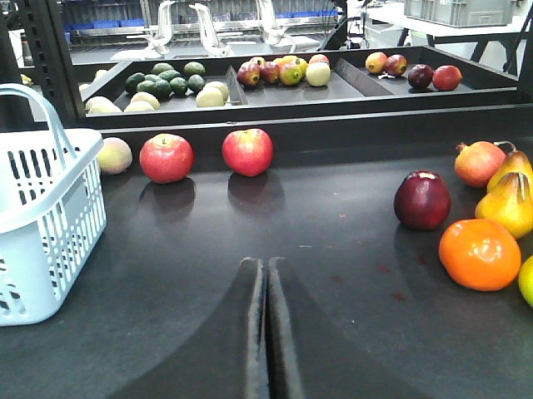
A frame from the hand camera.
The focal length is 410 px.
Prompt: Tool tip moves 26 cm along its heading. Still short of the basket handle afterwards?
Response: yes

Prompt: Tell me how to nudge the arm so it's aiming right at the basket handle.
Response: Approximately 25.0 cm to the left and 0.4 cm up.

